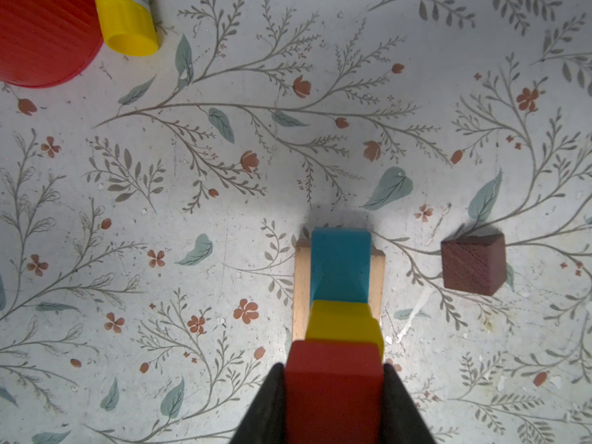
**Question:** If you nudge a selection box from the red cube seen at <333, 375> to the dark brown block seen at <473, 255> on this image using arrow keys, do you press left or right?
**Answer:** right

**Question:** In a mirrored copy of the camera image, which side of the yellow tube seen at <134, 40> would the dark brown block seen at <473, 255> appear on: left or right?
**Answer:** left

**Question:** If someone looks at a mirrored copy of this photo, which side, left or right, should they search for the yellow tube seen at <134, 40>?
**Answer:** right

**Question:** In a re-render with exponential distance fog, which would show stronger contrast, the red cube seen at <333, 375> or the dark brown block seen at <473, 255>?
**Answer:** the red cube

